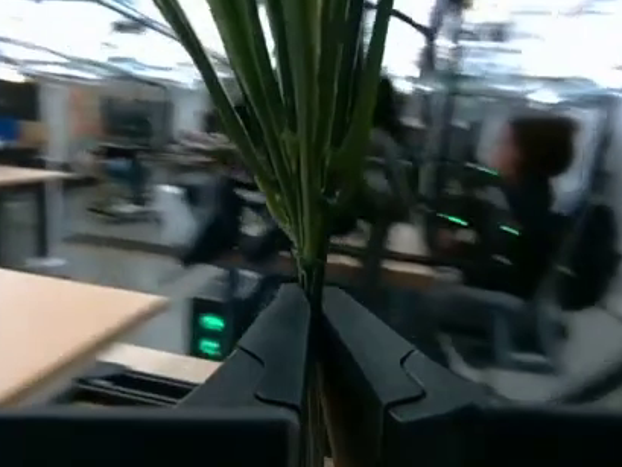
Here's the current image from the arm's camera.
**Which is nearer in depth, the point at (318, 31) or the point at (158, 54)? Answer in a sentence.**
I'd say the point at (318, 31).

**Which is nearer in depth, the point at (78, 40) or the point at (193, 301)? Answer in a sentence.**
I'd say the point at (193, 301).

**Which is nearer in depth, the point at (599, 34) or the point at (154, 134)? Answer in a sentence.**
I'd say the point at (599, 34).

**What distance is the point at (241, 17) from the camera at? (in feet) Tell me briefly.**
0.3 feet, roughly.

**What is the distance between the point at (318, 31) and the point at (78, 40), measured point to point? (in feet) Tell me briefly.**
Best guess: 16.8 feet.

